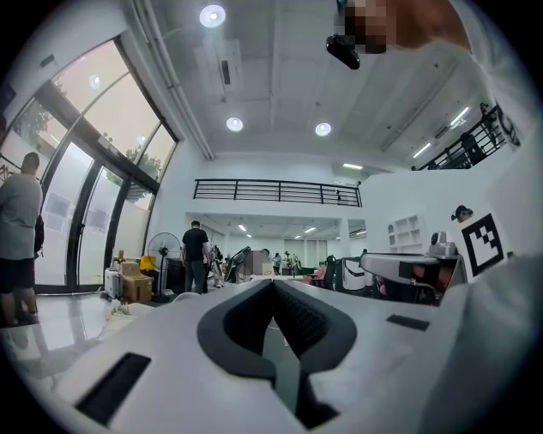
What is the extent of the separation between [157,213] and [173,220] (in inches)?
24.28

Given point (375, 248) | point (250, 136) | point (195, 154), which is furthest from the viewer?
point (250, 136)

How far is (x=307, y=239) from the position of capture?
26.268 ft

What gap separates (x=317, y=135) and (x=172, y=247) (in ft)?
21.124

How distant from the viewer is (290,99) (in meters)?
3.489

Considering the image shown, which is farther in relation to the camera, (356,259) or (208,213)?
(208,213)

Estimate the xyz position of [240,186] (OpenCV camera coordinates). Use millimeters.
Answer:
(-1071, -1059, 4383)

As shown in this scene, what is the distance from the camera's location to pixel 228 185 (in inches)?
171.16

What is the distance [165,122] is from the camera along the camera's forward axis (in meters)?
2.628

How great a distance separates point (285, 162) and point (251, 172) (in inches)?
53.21

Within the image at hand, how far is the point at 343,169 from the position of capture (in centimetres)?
605.9

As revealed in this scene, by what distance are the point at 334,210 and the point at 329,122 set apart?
3.492 meters

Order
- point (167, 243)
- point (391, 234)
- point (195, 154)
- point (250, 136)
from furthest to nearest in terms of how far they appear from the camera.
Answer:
point (250, 136)
point (195, 154)
point (391, 234)
point (167, 243)

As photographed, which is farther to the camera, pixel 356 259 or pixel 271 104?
pixel 271 104

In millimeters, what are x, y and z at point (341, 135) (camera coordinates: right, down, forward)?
(3032, -3541, 4673)

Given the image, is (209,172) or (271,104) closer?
(271,104)

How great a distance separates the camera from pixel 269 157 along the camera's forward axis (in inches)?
189.30

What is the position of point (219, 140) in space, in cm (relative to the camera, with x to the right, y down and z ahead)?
(-218.8, -322.3, 477.6)

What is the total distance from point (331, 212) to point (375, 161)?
3.737m

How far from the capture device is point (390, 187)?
3.038 m

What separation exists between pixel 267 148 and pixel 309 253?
20.780 ft

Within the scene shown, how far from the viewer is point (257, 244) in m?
7.772

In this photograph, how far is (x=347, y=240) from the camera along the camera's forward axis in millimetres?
3984
